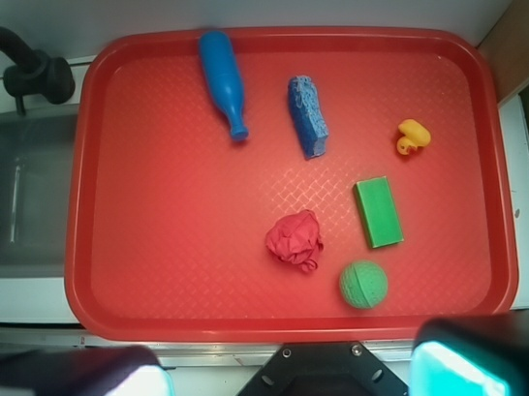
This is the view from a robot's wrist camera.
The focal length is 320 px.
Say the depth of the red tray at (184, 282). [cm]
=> about 29.0 cm
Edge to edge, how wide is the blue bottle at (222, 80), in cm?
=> about 3.1 cm
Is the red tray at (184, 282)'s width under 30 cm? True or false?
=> false
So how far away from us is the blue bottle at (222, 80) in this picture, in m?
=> about 0.287 m
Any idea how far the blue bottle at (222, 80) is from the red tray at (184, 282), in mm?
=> about 187 mm
